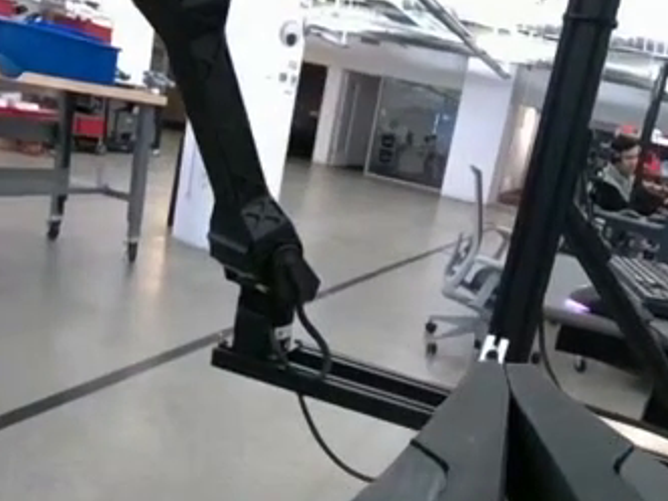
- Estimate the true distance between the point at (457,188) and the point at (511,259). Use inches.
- ~226.2 inches
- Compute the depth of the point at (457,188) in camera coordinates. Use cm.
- Close to 617.0 centimeters.
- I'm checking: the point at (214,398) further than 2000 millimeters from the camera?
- Yes.
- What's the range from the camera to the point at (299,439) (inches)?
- Its depth is about 91.5 inches.
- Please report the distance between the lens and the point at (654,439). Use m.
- 0.587 meters or so.
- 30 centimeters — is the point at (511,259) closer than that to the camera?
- No.
